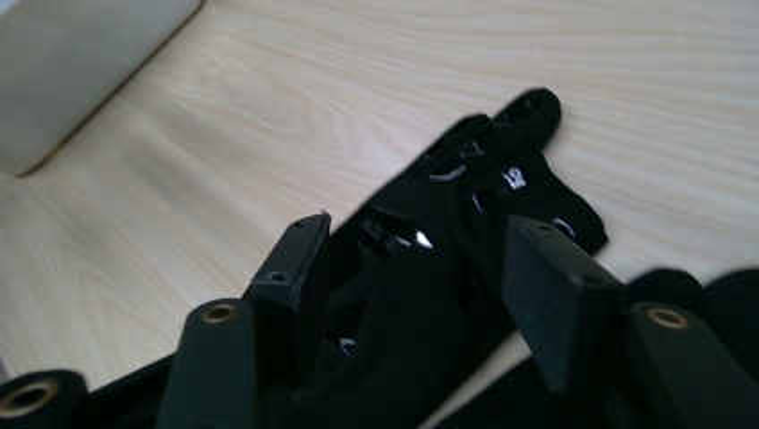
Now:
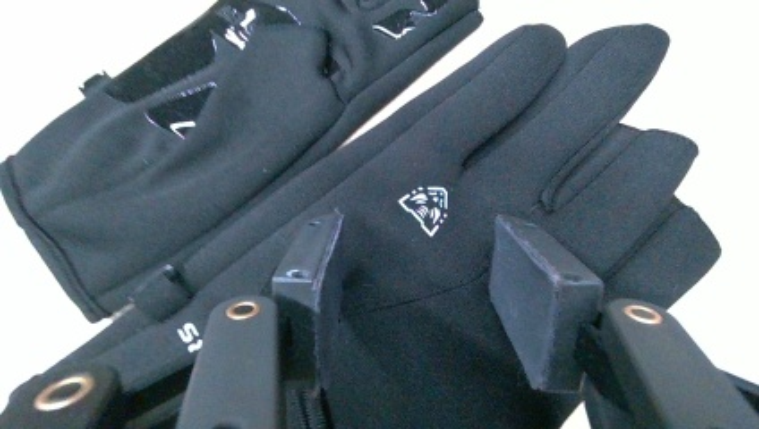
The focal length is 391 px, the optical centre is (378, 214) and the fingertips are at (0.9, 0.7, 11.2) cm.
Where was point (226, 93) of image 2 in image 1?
[378, 312]
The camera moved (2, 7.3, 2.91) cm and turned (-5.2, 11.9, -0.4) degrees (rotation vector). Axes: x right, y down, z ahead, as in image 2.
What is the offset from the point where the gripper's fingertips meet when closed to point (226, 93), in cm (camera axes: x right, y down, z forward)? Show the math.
In image 1: (378, 312)
Lens distortion: small
Without the rotation = (378, 312) rotated by (5.2, -11.9, 0.4) degrees = (296, 276)
Disparity in y = 276 - 93 = 183 px
Pixels from centre = 276 - 214 = 62 px
Depth = (focal length * move down - pixels from centre * move ahead) / disparity = (391 * 7.3 - 62 * 2.91) / 183 = (2854.3 - 180.42) / 183 = 2673.88 / 183 = 14.6 cm
Right of the camera = (x - centre x) * depth / focal length = (226 - 378) * 14.6 / 391 = -5.7 cm
Down from the camera = (y - centre y) * depth / focal length = (93 - 214) * 14.6 / 391 = -4.5 cm
From the fingertips = (right, down, depth) - fingertips = (-5.7, -4.5, 14.6) - (0.9, 0.7, 11.2) = (-6.6, -5.2, 3.4) cm
Between the fingers? no
